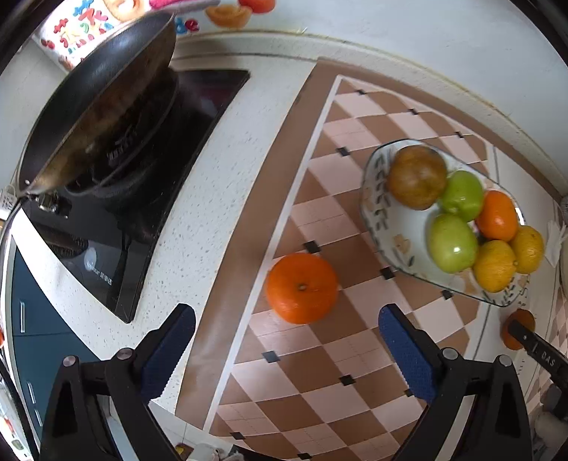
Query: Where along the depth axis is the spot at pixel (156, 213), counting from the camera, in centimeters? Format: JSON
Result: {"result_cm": 24.8}
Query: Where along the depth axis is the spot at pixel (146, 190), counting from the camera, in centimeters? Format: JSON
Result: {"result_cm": 25.6}
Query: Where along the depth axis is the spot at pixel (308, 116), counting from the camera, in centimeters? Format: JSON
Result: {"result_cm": 26.8}
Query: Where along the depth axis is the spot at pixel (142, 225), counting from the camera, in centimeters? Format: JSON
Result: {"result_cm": 24.6}
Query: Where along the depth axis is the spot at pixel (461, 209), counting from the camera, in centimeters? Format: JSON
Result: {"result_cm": 17.9}
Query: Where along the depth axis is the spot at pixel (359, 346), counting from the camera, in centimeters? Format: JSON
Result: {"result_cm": 20.0}
